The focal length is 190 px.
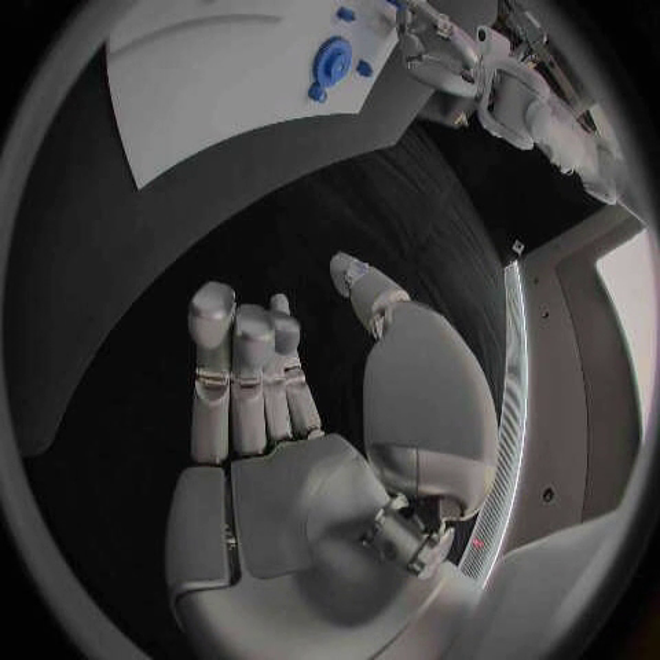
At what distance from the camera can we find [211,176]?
180 mm

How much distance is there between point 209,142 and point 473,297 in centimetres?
173.5

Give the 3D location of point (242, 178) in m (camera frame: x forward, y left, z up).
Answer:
(0.232, 0.126, 0.185)

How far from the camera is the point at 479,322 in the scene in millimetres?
1150

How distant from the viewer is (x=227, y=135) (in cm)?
15.0

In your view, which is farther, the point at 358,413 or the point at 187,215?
the point at 358,413

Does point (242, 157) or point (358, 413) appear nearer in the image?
point (242, 157)

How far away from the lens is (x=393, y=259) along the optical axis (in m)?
0.862

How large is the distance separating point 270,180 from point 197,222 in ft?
0.489

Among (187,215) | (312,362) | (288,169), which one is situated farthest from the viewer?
(312,362)

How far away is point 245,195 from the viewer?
0.893ft

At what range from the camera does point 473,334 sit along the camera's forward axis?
104.3 centimetres

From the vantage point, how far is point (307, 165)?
35.1 centimetres

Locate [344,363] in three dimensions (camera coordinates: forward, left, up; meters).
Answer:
(0.585, -0.063, -0.088)

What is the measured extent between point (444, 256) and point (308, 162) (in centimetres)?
126.3

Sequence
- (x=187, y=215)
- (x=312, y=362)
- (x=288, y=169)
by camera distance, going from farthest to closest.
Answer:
1. (x=312, y=362)
2. (x=288, y=169)
3. (x=187, y=215)

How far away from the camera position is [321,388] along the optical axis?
52.9cm

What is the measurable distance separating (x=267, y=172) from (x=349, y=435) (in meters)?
0.561

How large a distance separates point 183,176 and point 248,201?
15.5 centimetres

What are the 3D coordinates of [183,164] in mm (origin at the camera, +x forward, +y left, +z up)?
(133, 150, 141)

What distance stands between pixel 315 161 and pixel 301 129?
12.8 centimetres

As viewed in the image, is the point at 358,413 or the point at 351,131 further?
the point at 358,413

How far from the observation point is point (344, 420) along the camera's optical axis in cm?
52.9
